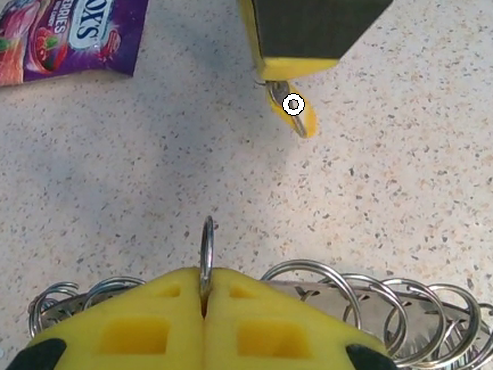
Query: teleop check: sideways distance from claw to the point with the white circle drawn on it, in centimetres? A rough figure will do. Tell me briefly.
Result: Looks like 5cm right.
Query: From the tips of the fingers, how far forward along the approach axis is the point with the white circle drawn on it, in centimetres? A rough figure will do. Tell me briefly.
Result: Still 15cm.
